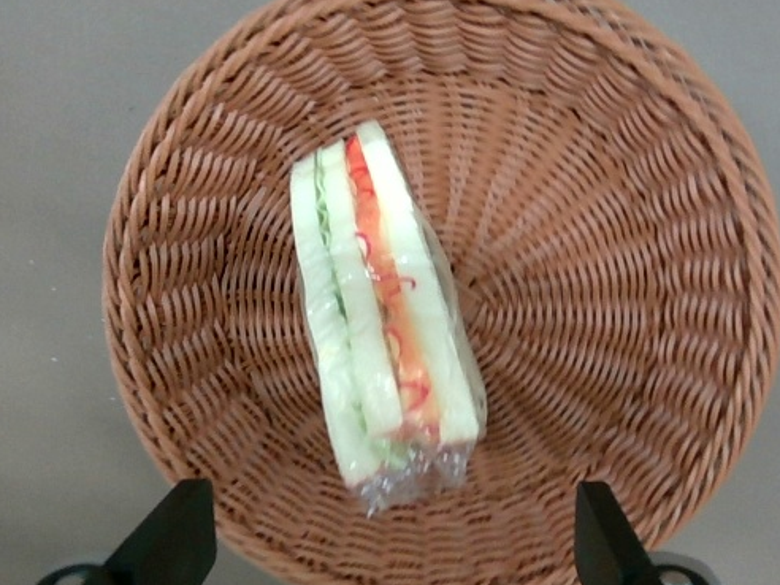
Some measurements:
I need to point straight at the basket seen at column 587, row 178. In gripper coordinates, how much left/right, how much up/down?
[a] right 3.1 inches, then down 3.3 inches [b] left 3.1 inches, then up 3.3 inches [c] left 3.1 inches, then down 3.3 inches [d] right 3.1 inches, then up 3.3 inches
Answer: [d] right 3.1 inches, then up 3.3 inches
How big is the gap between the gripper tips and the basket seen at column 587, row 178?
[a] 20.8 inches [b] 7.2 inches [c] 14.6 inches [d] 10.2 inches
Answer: [b] 7.2 inches
